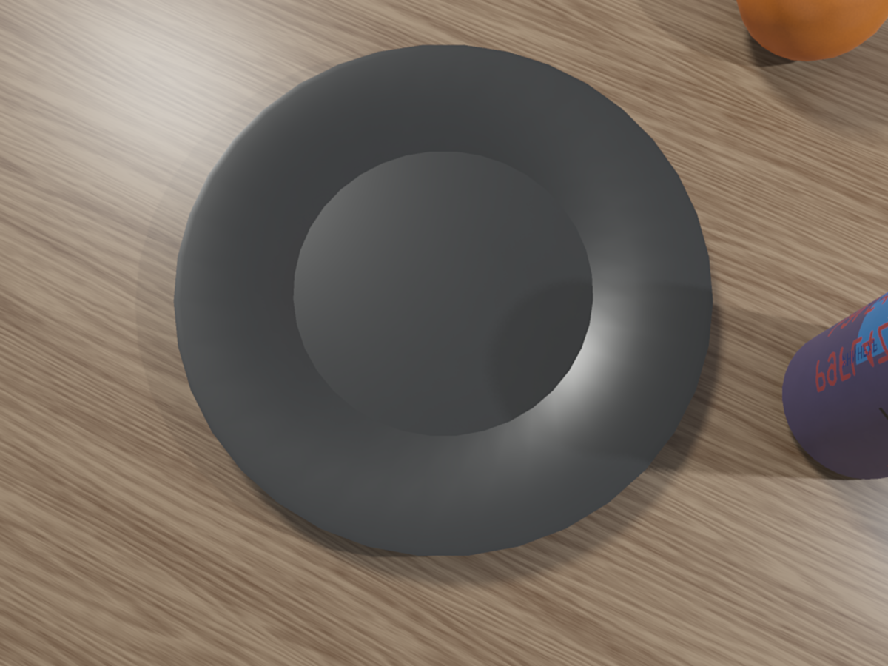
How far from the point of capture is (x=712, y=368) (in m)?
0.367

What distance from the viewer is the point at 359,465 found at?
34.5 centimetres

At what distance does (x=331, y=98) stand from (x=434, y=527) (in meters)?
0.198

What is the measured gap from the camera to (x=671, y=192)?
1.224 feet

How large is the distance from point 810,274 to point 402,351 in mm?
186

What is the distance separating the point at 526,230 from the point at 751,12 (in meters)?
0.140

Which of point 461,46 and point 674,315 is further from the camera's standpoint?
point 461,46

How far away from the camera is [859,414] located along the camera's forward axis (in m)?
0.298

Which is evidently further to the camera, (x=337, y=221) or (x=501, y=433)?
(x=337, y=221)

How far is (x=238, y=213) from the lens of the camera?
0.373 metres

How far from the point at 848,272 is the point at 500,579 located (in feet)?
0.676

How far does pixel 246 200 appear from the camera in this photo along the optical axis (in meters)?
0.375

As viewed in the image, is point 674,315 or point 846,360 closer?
point 846,360

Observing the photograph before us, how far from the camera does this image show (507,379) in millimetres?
361

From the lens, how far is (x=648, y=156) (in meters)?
0.378

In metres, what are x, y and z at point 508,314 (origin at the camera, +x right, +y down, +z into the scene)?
(0.028, -0.008, 0.369)

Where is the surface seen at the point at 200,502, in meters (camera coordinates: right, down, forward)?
(-0.101, 0.070, 0.352)
